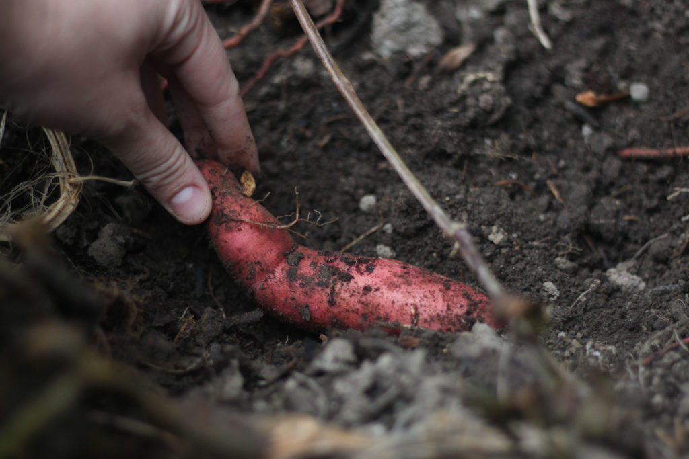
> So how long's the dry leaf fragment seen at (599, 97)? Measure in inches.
1 inch
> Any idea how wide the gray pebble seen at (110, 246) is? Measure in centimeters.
2 centimeters
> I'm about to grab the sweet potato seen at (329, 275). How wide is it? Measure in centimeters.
4 centimeters
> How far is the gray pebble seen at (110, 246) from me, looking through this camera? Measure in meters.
0.31 meters
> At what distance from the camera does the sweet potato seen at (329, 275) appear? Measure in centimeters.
31 centimeters
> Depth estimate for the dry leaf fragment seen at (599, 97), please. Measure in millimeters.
370 millimeters
